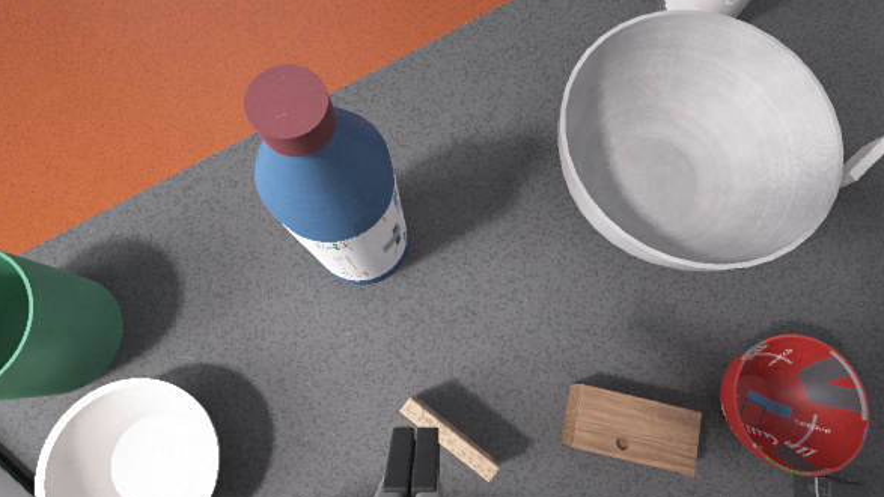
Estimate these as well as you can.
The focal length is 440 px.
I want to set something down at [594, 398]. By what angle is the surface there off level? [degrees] 0
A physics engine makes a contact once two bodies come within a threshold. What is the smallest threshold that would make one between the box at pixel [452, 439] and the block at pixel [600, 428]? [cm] 4.7
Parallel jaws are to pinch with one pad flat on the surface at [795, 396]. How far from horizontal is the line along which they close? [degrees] 43
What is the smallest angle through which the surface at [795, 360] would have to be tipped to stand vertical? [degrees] 31
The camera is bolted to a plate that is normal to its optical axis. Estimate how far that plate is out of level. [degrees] 17
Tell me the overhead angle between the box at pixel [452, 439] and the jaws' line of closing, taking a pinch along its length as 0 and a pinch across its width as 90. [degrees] 37
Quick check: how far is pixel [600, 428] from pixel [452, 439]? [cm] 9.3
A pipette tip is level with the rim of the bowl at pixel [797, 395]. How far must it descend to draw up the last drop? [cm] 4.1
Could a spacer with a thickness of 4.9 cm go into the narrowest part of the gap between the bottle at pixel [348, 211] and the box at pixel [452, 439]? Yes.
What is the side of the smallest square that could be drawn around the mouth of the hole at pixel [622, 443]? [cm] 0.8
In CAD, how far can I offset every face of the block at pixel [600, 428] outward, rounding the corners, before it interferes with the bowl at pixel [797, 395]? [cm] 1.3
